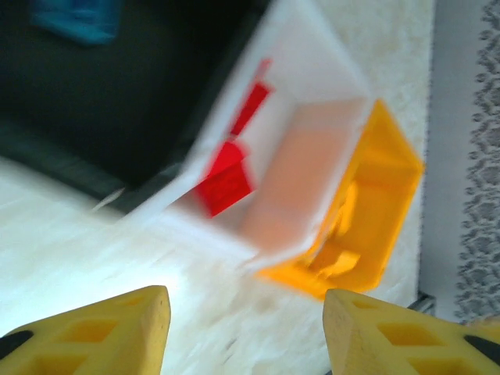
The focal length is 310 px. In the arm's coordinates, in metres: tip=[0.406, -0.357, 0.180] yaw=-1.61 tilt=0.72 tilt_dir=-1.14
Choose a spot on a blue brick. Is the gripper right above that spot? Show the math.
Blue brick: pixel (79, 19)
Going straight down, the gripper lands at: (125, 221)
Gap right in the picture ≈ -0.017 m
Gap up in the picture ≈ 0.117 m
Picture right, in the arm's axes = (cos(yaw), sin(yaw)) = (cos(-1.61), sin(-1.61)) = (-0.039, -0.999)
Picture up, in the arm's axes = (-sin(yaw), cos(yaw)) = (0.999, -0.039)
Move = gap right * picture right + gap up * picture up = -0.017 * (-0.039, -0.999) + 0.117 * (0.999, -0.039) = (0.118, 0.012) m
New position = tip + move = (0.406, -0.357) + (0.118, 0.012) = (0.524, -0.345) m
Length of the move = sqrt(0.118^2 + 0.012^2) = 0.119 m
Lined up (within 0.02 m)? 0.119 >= 0.02, so no
